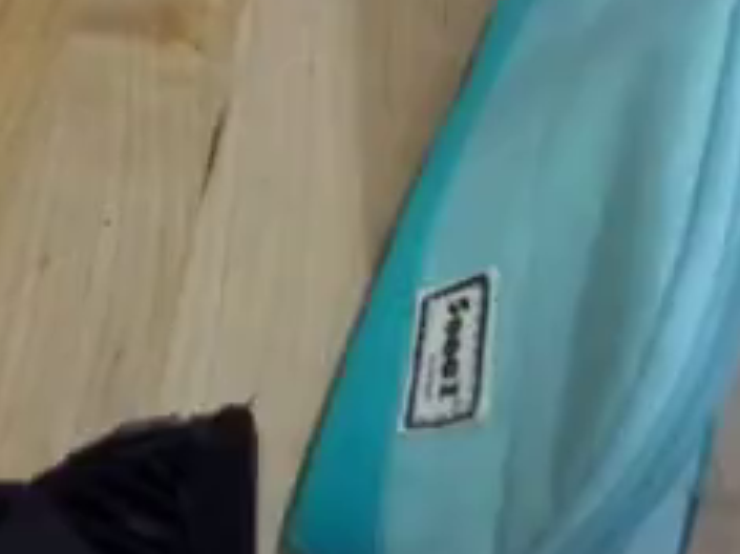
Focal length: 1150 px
Could you estimate how far the spot at pixel (728, 86) is from the camera, in cm?
21.5

Could you estimate how far the spot at pixel (149, 549) is from the camera, in cm?
12.6

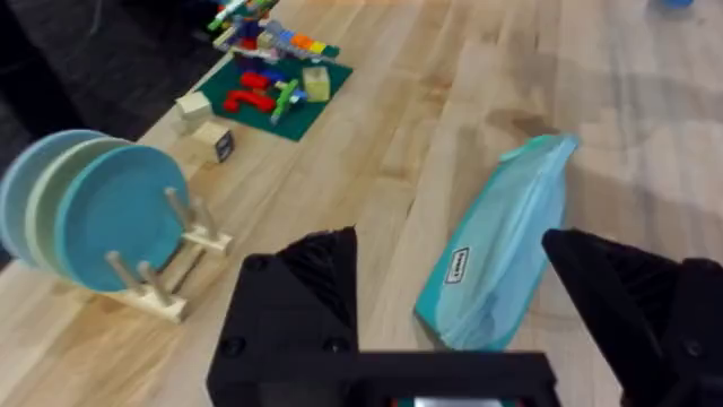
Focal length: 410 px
Could you estimate how far the spot at pixel (203, 147) is from the camera, in cm?
43.7

Could you estimate how far the spot at pixel (167, 292) is from the camera, in cm?
32.0

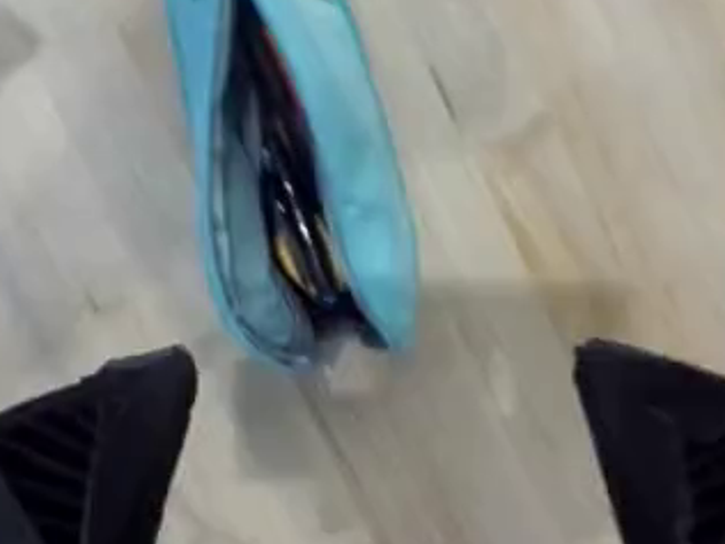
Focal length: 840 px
Could you estimate how far the spot at pixel (485, 228) is from the camera, in cm?
44.2

Could you estimate how far the spot at pixel (8, 58) is from the camera, in cm?
43.0

